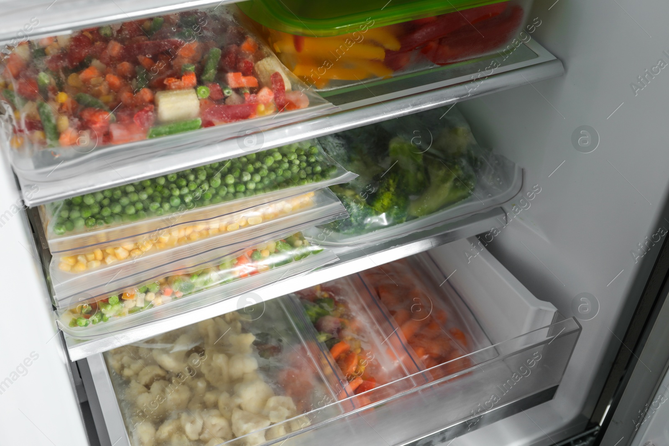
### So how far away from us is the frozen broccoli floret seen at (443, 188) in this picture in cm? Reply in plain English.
63.7 cm, roughly.

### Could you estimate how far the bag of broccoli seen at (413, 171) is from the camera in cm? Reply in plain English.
Estimated at 63.8 cm.

